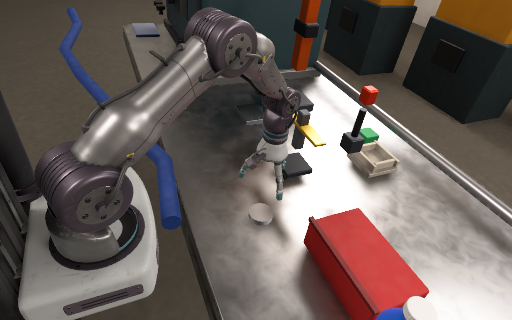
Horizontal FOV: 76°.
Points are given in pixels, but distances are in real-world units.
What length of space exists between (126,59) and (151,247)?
3.640m

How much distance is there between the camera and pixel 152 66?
164.4 cm

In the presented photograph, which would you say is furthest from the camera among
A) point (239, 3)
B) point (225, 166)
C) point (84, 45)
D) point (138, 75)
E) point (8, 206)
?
point (84, 45)

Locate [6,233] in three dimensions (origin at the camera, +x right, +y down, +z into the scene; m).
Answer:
(-0.353, 0.104, 0.464)

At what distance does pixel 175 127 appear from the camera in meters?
1.246

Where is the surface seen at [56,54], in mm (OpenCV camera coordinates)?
(-2191, -1159, 3598)

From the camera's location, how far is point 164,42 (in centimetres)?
191.4

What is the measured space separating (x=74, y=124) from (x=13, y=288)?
247.9 centimetres

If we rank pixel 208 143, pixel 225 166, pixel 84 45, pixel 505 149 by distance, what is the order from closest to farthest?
1. pixel 225 166
2. pixel 208 143
3. pixel 505 149
4. pixel 84 45

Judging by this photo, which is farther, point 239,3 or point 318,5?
point 239,3

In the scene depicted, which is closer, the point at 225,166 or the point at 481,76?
the point at 225,166

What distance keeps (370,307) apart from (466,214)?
1.962 ft

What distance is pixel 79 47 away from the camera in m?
3.809

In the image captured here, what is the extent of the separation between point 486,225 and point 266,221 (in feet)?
2.261

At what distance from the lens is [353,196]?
1.049 metres

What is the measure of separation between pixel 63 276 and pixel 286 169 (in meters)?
0.707

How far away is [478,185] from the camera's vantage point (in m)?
1.031

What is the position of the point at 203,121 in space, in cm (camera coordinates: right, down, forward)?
(-20.8, -15.3, 129.9)

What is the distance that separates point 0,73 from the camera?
123.63 inches

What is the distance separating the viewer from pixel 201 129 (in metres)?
1.254

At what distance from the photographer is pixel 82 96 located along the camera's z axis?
9.746 ft

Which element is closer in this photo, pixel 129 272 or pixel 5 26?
pixel 129 272

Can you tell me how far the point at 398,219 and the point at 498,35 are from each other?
2.868 metres
